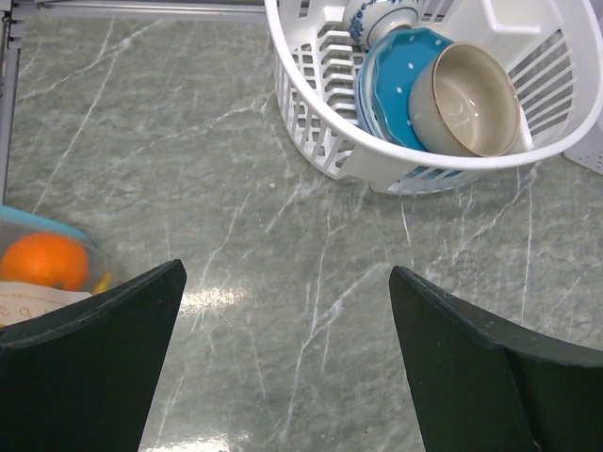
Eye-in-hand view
Operator: you're the gripper. is the dish basket at column 320, row 140 less than 0.7 metres from your fingertips? (yes/no)
Robot: yes
Operator: Determine if the end effector, advanced 0.22 metres along its pointing direction, would still be short of the orange at column 44, row 262. (yes/no)
Robot: no
Operator: How far left or right should I steer the arm to line up with the orange at column 44, row 262?
Robot: left: 0.243 metres
